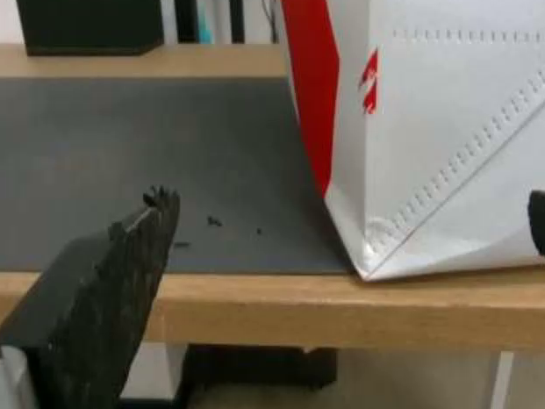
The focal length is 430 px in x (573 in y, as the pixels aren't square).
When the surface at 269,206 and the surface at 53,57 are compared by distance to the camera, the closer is the surface at 269,206.
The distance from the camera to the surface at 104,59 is 75.3 centimeters.
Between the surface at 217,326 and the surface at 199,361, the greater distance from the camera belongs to the surface at 199,361.
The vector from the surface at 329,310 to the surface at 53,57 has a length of 71.6 centimeters.
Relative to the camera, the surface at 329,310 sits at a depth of 23.7 centimeters.
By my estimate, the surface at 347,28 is 20.5 centimeters from the camera.
